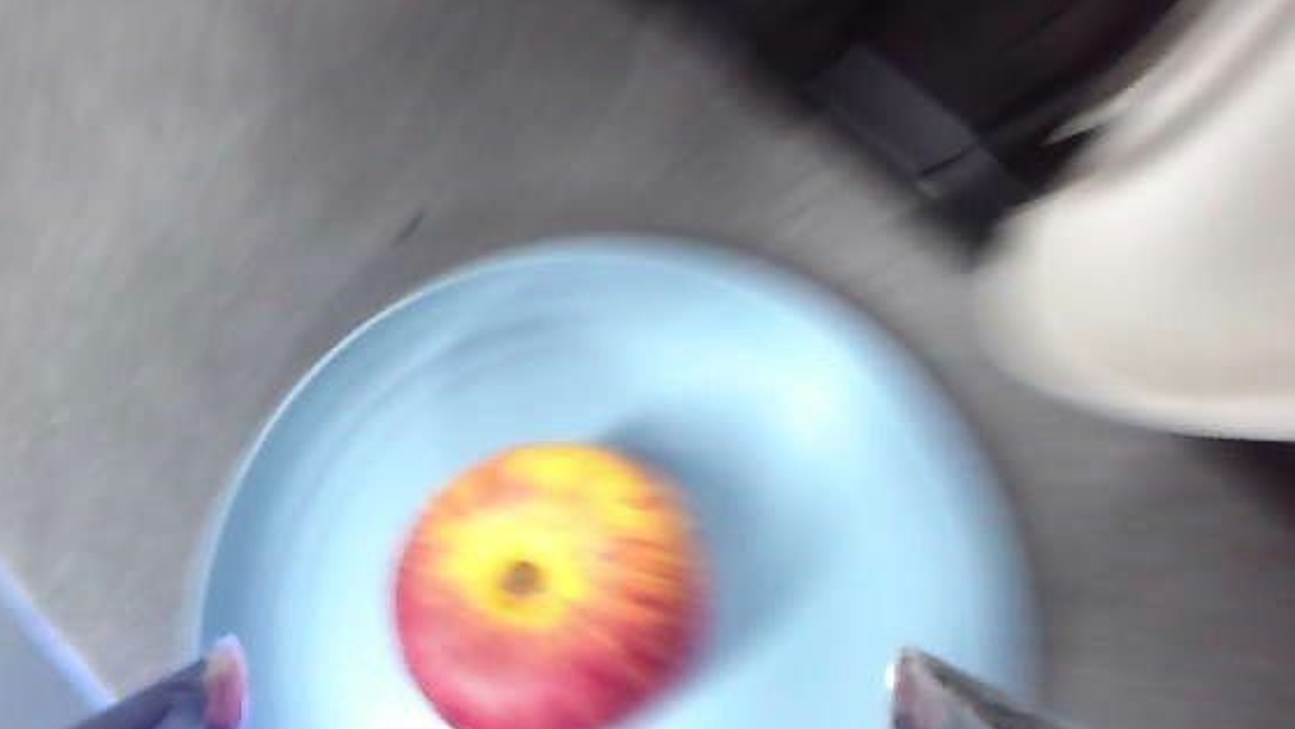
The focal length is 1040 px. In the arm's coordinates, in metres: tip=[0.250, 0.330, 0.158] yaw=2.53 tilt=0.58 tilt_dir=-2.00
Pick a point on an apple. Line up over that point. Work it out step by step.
Apple: at (548, 590)
Spot straight below the gripper: (608, 680)
Gap right in the image ~ -0.012 m
Gap up in the image ~ 0.017 m
Image right, in the arm's axes = (cos(yaw), sin(yaw)) = (cos(2.53), sin(2.53)) = (-0.819, 0.574)
Image up, in the arm's axes = (-sin(yaw), cos(yaw)) = (-0.574, -0.819)
Move = gap right * image right + gap up * image up = -0.012 * (-0.819, 0.574) + 0.017 * (-0.574, -0.819) = (0.000, -0.021) m
New position = tip + move = (0.250, 0.330) + (0.000, -0.021) = (0.250, 0.309) m
Length of the move = sqrt(0.000**2 + (-0.021)**2) = 0.021 m
Lined up before moving (within 0.02 m)? 0.021 >= 0.02, so no
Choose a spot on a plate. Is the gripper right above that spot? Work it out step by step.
Plate: at (832, 504)
Spot straight below the gripper: (608, 680)
Gap right in the image ~ 0.052 m
Gap up in the image ~ 0.045 m
Image right, in the arm's axes = (cos(yaw), sin(yaw)) = (cos(2.53), sin(2.53)) = (-0.819, 0.574)
Image up, in the arm's axes = (-sin(yaw), cos(yaw)) = (-0.574, -0.819)
Move = gap right * image right + gap up * image up = 0.052 * (-0.819, 0.574) + 0.045 * (-0.574, -0.819) = (-0.068, -0.007) m
New position = tip + move = (0.250, 0.330) + (-0.068, -0.007) = (0.182, 0.323) m
Length of the move = sqrt((-0.068)**2 + (-0.007)**2) = 0.068 m
Lined up (within 0.02 m)? 0.068 >= 0.02, so no
